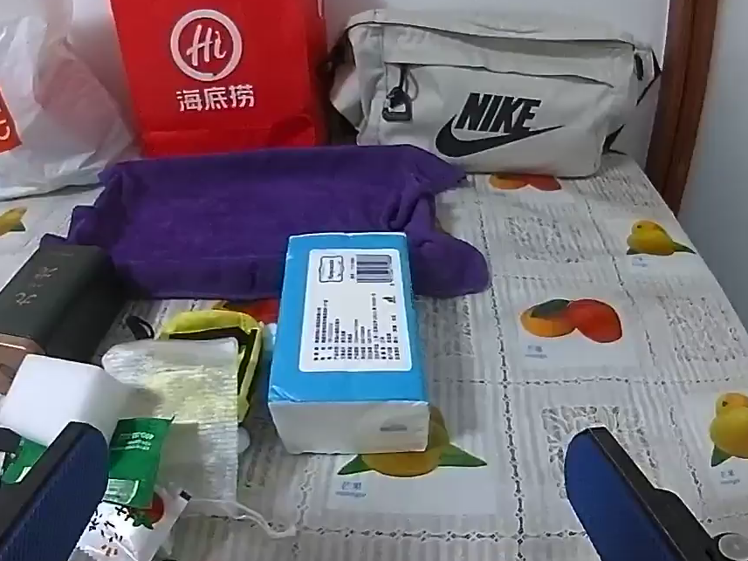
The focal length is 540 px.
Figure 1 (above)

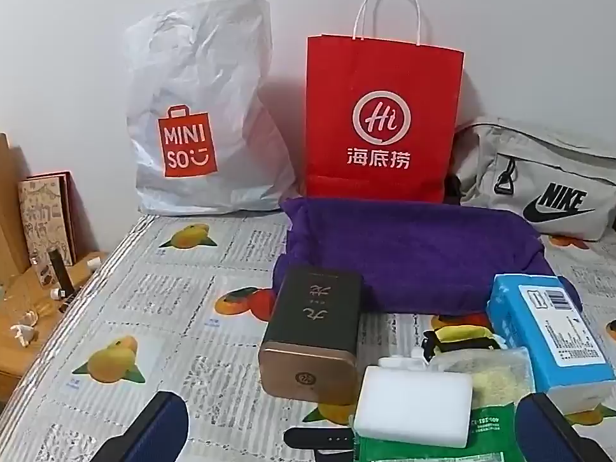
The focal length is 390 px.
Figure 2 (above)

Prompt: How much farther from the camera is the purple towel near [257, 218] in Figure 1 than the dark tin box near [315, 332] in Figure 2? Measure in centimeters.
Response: 21.0 centimeters

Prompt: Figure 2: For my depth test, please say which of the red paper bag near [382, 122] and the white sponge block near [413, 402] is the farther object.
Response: The red paper bag

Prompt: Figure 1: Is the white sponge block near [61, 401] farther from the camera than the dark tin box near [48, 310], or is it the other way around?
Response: The dark tin box

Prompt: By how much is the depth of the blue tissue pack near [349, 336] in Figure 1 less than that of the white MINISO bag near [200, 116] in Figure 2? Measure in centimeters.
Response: 13.5 centimeters

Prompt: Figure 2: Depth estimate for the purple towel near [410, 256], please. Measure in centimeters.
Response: 52.6 centimeters

